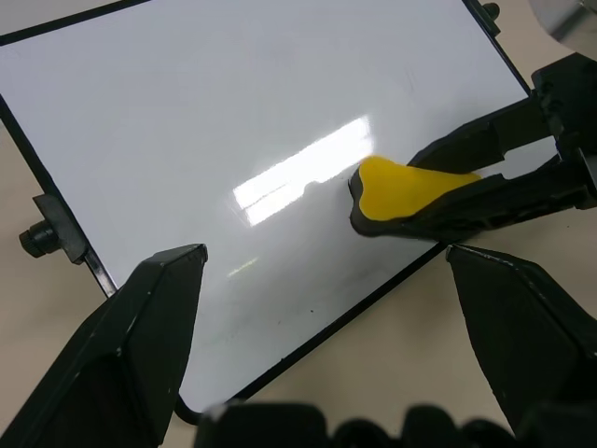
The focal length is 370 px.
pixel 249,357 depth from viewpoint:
6 in.
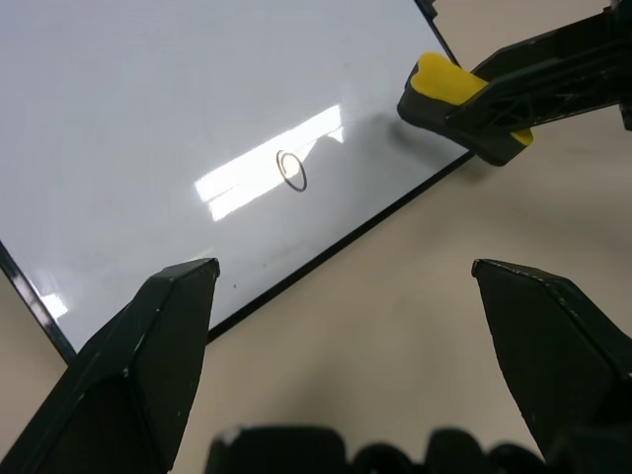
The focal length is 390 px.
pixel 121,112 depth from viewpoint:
7 in.
